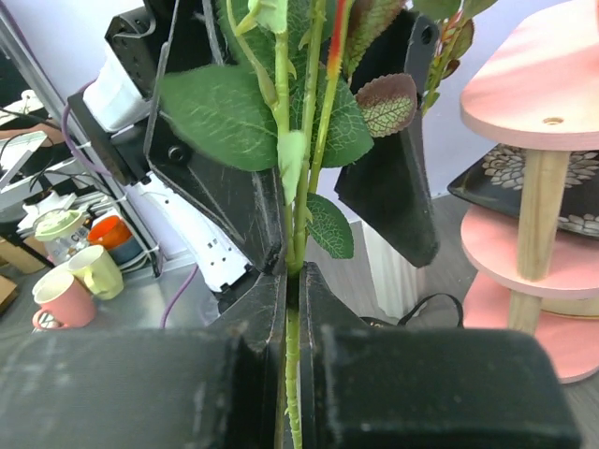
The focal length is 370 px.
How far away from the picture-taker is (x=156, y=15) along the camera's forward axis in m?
0.233

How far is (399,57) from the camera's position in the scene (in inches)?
6.69

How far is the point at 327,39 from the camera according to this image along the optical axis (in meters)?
0.115

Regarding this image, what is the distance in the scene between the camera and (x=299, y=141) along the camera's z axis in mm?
112

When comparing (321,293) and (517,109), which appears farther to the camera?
(517,109)

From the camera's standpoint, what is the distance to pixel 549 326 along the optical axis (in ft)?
1.589

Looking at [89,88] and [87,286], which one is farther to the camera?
[87,286]

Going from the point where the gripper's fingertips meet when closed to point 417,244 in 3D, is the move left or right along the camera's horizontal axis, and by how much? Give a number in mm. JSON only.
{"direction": "right", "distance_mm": 54}

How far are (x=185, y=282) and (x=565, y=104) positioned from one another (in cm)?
74.6

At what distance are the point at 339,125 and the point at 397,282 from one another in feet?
1.495

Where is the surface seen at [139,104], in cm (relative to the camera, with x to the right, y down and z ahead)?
(-11.6, -8.6, 26.1)

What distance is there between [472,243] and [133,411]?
1.468ft

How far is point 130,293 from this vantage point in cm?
84.7

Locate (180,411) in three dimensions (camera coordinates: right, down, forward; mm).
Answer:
(-12, 18, 35)

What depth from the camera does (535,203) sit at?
31.0 centimetres

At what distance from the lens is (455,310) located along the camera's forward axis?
0.579 m

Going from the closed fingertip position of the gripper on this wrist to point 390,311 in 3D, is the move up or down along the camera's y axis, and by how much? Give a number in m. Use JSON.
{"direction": "down", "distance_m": 0.125}

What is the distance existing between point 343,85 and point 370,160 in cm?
6.8

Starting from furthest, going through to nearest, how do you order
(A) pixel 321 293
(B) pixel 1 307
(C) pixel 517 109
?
(B) pixel 1 307 > (C) pixel 517 109 > (A) pixel 321 293

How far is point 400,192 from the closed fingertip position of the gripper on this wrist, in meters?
0.062

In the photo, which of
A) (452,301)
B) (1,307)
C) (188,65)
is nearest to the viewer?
(188,65)

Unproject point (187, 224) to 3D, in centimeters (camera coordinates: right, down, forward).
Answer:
(-16.1, 0.1, 52.1)

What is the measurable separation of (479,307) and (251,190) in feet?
1.699

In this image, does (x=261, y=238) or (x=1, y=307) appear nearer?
(x=261, y=238)

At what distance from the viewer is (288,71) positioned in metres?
0.112

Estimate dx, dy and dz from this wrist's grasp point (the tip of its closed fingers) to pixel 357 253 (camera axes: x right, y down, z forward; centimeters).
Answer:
(11.9, 4.3, 59.7)

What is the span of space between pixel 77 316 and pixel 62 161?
12.70 inches
